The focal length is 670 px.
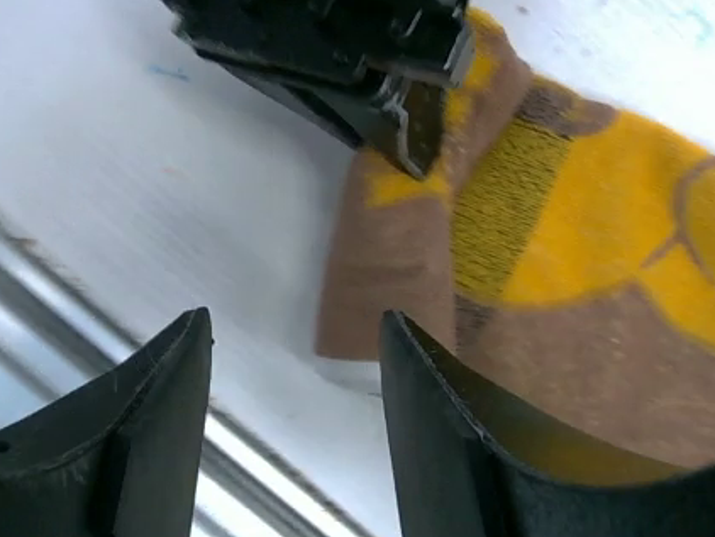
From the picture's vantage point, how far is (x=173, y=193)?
24.6cm

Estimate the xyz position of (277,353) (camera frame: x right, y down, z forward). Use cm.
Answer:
(-3.1, 3.3, 25.8)

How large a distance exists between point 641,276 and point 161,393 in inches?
7.82

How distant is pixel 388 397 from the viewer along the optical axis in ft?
0.445

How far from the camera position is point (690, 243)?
244mm

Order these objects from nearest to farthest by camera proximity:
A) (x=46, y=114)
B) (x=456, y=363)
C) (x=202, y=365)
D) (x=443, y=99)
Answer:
1. (x=456, y=363)
2. (x=202, y=365)
3. (x=443, y=99)
4. (x=46, y=114)

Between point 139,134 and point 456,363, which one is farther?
point 139,134

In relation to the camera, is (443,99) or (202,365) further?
(443,99)

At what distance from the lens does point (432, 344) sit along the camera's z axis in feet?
0.401

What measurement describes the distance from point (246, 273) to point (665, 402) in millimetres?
162

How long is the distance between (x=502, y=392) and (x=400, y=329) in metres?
0.034

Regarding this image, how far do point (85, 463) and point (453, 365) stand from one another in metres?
0.062

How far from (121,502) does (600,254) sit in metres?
0.207

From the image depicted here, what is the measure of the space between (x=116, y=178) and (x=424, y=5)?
15.8cm

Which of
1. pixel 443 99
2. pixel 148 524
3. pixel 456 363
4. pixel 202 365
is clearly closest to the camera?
pixel 148 524

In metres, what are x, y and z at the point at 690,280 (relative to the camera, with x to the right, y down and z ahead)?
(0.118, 0.004, 0.246)

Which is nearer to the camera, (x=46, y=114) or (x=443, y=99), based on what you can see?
(x=443, y=99)

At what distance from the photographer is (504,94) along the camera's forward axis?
228mm

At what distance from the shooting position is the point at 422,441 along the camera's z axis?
100 mm

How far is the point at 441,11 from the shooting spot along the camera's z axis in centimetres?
12.6

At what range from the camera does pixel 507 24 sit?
246 millimetres

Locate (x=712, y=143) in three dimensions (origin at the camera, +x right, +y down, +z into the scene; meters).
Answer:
(0.132, -0.047, 0.258)

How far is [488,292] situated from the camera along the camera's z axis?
9.72 inches
